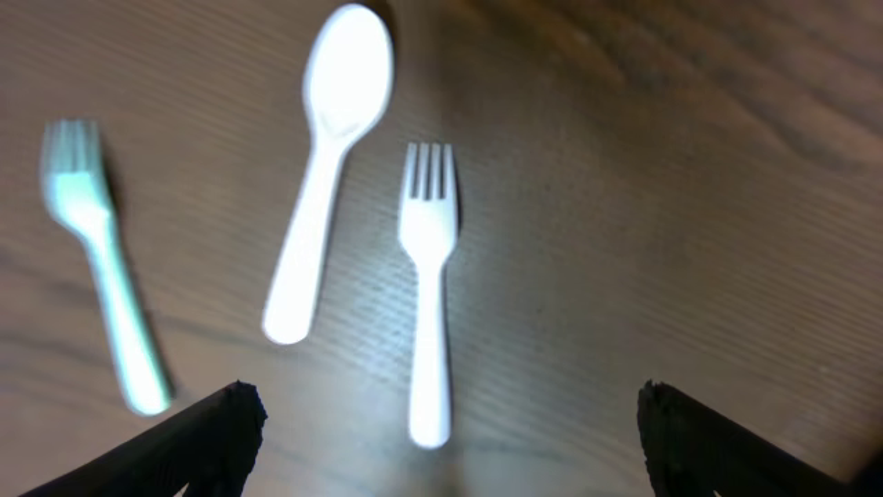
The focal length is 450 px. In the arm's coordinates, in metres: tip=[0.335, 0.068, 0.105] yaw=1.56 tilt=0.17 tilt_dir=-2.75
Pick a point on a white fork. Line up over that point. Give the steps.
White fork: pixel (428, 214)
Spot straight below the gripper: (461, 246)
Error right in the image ≈ -0.014 m
Error up in the image ≈ 0.017 m
Image right, in the arm's axes = (cos(yaw), sin(yaw)) = (cos(1.56), sin(1.56)) = (0.011, 1.000)
Image up, in the arm's axes = (-sin(yaw), cos(yaw)) = (-1.000, 0.011)
Move = error right * image right + error up * image up = -0.014 * (0.011, 1.000) + 0.017 * (-1.000, 0.011) = (-0.017, -0.014) m
New position = tip + move = (0.335, 0.068) + (-0.017, -0.014) = (0.318, 0.054) m
Length of the move = sqrt((-0.017)^2 + (-0.014)^2) = 0.022 m
Lined up before moving (within 0.02 m)? 0.022 >= 0.02, so no
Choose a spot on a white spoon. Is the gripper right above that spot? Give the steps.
White spoon: pixel (348, 76)
Spot straight below the gripper: (461, 246)
Error right in the image ≈ -0.048 m
Error up in the image ≈ 0.073 m
Image right, in the arm's axes = (cos(yaw), sin(yaw)) = (cos(1.56), sin(1.56)) = (0.011, 1.000)
Image up, in the arm's axes = (-sin(yaw), cos(yaw)) = (-1.000, 0.011)
Move = error right * image right + error up * image up = -0.048 * (0.011, 1.000) + 0.073 * (-1.000, 0.011) = (-0.074, -0.047) m
New position = tip + move = (0.335, 0.068) + (-0.074, -0.047) = (0.261, 0.021) m
Length of the move = sqrt((-0.074)^2 + (-0.047)^2) = 0.088 m
Lined up (within 0.02 m)? 0.088 >= 0.02, so no
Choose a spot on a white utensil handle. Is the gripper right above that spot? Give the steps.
White utensil handle: pixel (431, 377)
Spot straight below the gripper: (461, 246)
Error right in the image ≈ -0.014 m
Error up in the image ≈ -0.070 m
Image right, in the arm's axes = (cos(yaw), sin(yaw)) = (cos(1.56), sin(1.56)) = (0.011, 1.000)
Image up, in the arm's axes = (-sin(yaw), cos(yaw)) = (-1.000, 0.011)
Move = error right * image right + error up * image up = -0.014 * (0.011, 1.000) + (-0.070) * (-1.000, 0.011) = (0.070, -0.015) m
New position = tip + move = (0.335, 0.068) + (0.070, -0.015) = (0.405, 0.053) m
Length of the move = sqrt(0.070^2 + (-0.015)^2) = 0.072 m
Lined up (within 0.02 m)? 0.072 >= 0.02, so no
